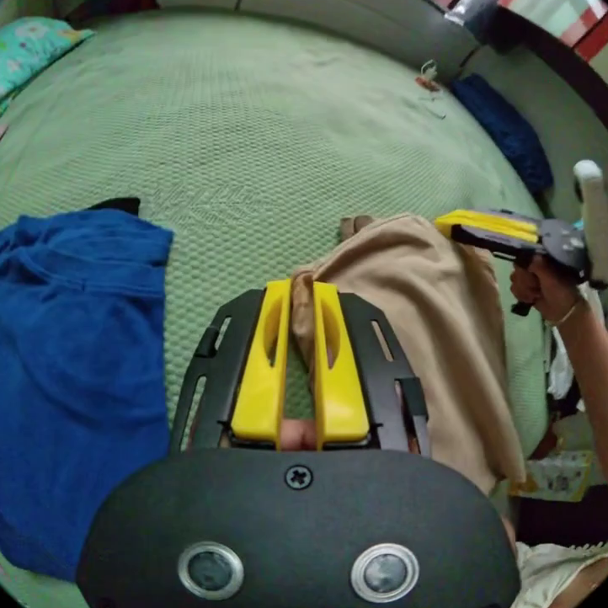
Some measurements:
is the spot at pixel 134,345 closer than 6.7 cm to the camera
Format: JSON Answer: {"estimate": false}
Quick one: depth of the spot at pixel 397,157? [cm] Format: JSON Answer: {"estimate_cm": 36.8}
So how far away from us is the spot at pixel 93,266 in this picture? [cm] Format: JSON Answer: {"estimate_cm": 14.0}
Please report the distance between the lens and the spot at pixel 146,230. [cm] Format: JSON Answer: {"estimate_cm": 17.5}
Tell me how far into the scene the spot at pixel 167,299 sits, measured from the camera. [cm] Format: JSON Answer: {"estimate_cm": 17.8}
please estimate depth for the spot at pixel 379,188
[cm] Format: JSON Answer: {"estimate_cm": 31.3}
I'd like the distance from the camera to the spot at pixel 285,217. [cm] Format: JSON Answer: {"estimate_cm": 23.9}
